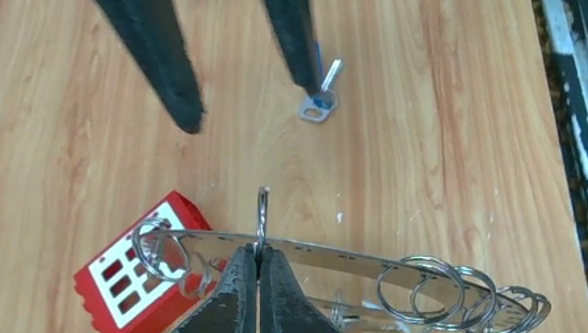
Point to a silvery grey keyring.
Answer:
(331, 253)

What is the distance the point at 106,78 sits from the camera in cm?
50.4

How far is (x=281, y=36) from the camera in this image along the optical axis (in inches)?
5.39

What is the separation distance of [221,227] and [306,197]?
0.066 meters

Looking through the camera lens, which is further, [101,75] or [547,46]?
[101,75]

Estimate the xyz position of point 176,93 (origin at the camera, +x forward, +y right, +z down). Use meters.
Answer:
(0.141, -0.029, -0.018)

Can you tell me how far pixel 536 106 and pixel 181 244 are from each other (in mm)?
239

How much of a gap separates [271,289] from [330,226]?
26.6 centimetres

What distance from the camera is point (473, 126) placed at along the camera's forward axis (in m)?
0.373

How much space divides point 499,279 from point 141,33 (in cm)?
26.7

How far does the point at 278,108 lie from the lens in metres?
0.429

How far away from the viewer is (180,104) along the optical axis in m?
0.143

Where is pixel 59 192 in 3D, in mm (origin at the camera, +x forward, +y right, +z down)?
(469, -198, 22)

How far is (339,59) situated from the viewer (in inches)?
16.82

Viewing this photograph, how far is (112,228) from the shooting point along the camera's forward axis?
435 mm

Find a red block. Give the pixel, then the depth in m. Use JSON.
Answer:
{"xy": [125, 289], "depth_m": 0.369}

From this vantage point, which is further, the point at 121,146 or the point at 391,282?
the point at 121,146

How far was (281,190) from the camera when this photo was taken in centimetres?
39.9

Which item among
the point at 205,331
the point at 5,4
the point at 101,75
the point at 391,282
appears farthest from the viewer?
the point at 5,4
